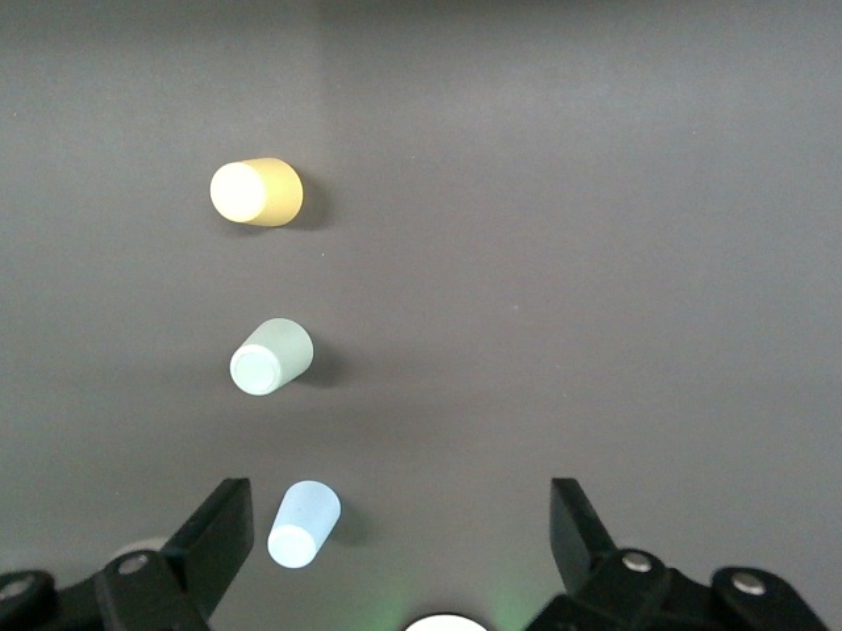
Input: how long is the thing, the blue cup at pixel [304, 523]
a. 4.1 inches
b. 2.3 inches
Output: a
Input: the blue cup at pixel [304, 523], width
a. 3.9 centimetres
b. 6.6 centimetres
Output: b
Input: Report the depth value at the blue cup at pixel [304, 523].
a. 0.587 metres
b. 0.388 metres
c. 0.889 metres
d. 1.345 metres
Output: a
